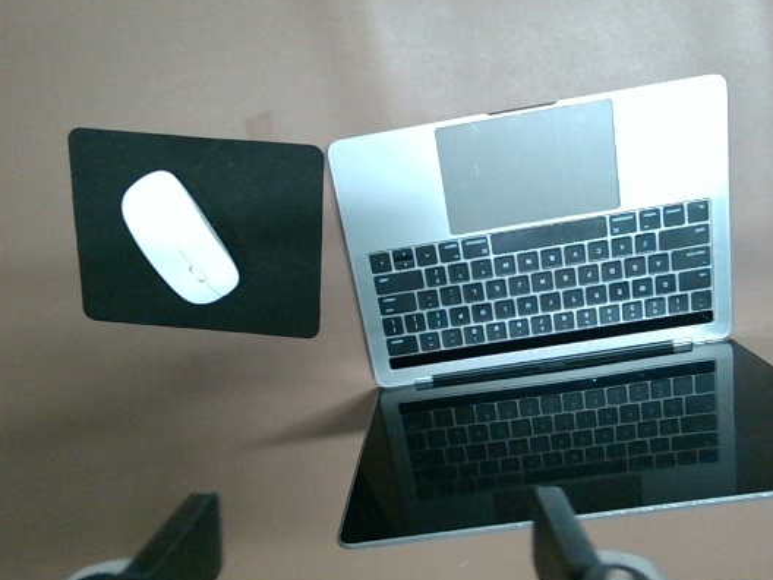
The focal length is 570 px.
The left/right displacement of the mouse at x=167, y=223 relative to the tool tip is 18cm left.
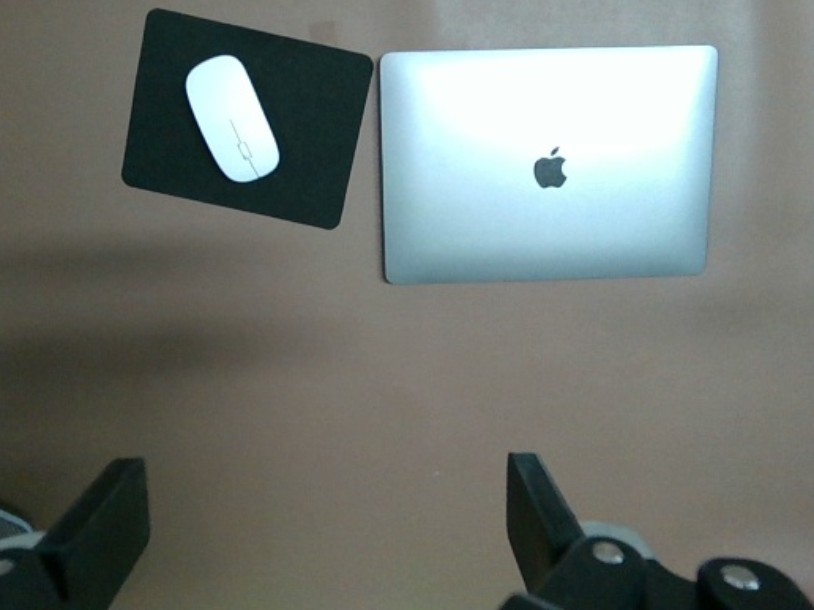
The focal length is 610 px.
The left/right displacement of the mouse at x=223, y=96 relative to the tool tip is 12cm left.
